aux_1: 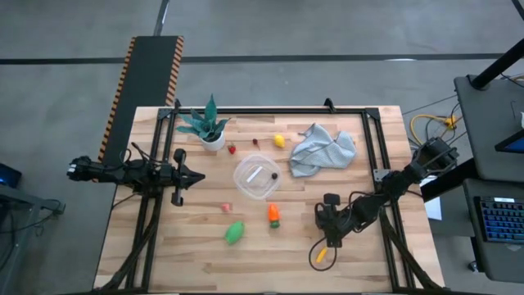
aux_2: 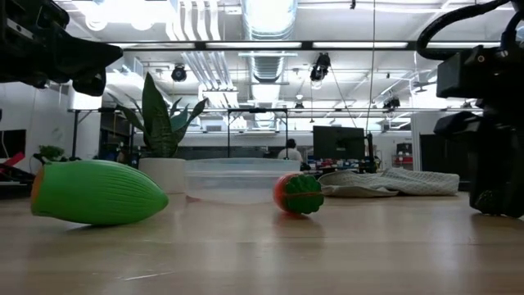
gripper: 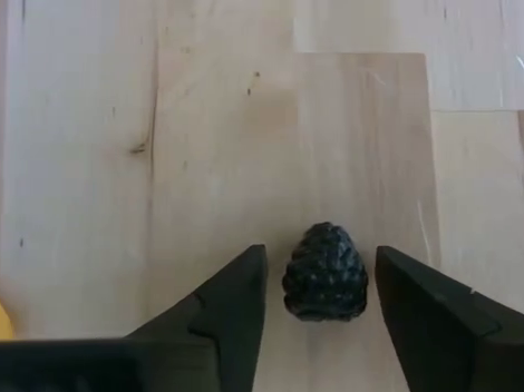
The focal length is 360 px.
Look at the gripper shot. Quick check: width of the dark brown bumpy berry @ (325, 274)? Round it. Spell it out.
Two centimetres
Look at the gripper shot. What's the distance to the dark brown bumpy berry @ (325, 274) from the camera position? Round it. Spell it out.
Ten centimetres
